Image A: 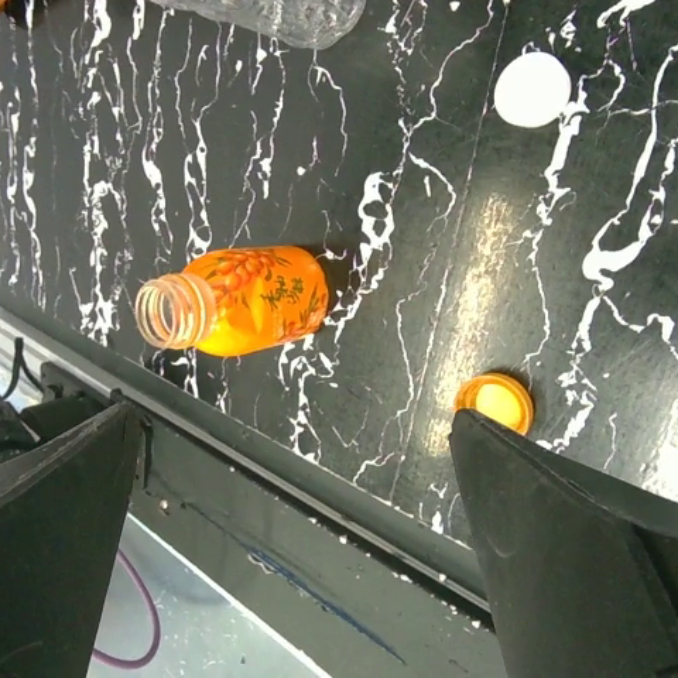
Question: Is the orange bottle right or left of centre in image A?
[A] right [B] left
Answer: B

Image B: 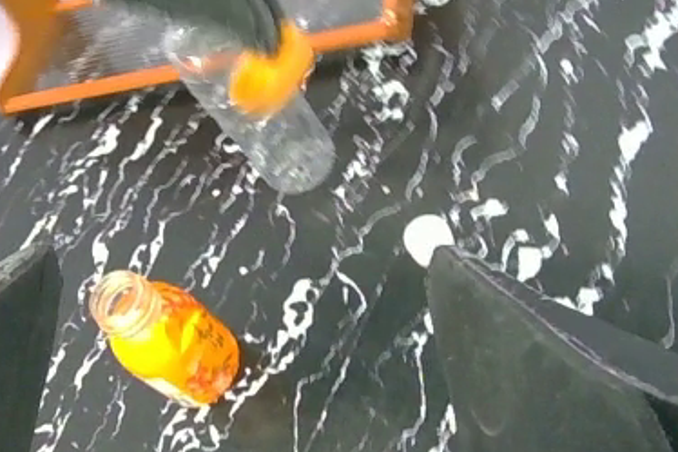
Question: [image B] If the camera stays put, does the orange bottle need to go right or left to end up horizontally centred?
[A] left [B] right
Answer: B

